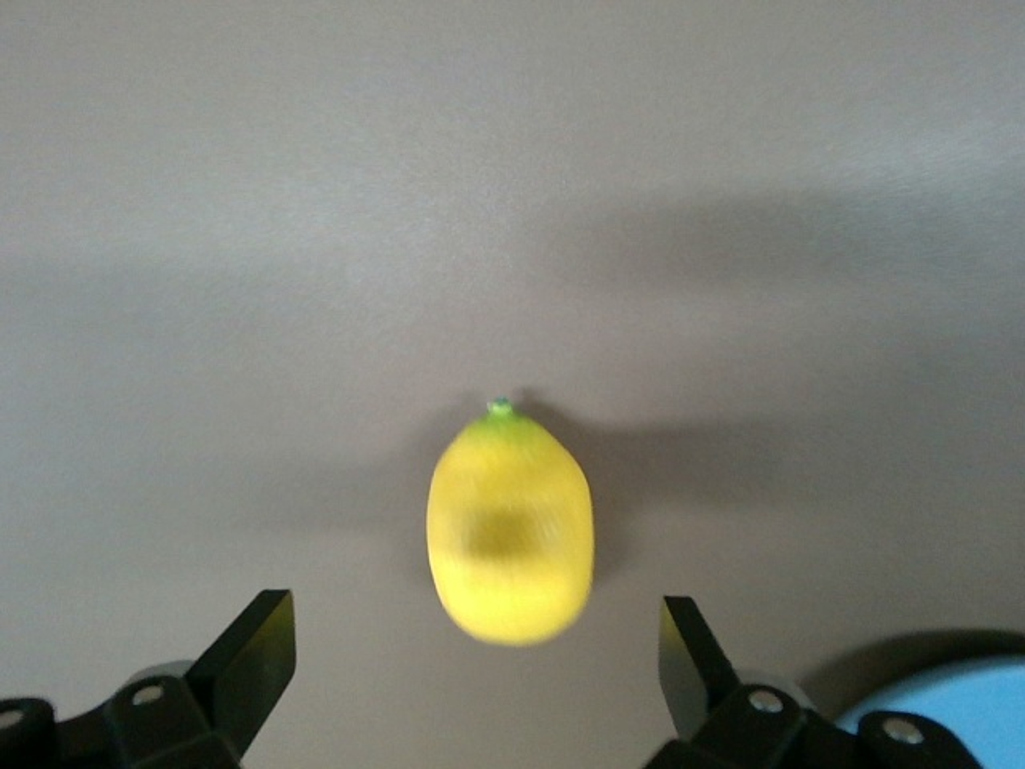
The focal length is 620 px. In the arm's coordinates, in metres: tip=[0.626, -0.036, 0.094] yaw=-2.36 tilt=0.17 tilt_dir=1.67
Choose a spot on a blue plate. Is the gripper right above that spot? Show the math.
Blue plate: pixel (948, 708)
Going straight down, the gripper lands at: (500, 548)
Error right in the picture ≈ 0.177 m
Error up in the picture ≈ -0.090 m
Picture right, in the arm's axes = (cos(yaw), sin(yaw)) = (cos(-2.36), sin(-2.36)) = (-0.710, -0.704)
Picture up, in the arm's axes = (-sin(yaw), cos(yaw)) = (0.704, -0.710)
Move = error right × picture right + error up × picture up = 0.177 × (-0.710, -0.704) + (-0.090) × (0.704, -0.710) = (-0.189, -0.061) m
New position = tip + move = (0.626, -0.036) + (-0.189, -0.061) = (0.437, -0.097) m
Distance to move = √((-0.189)² + (-0.061)²) = 0.199 m
Lined up (within 0.02 m)? 0.199 ≥ 0.02, so no
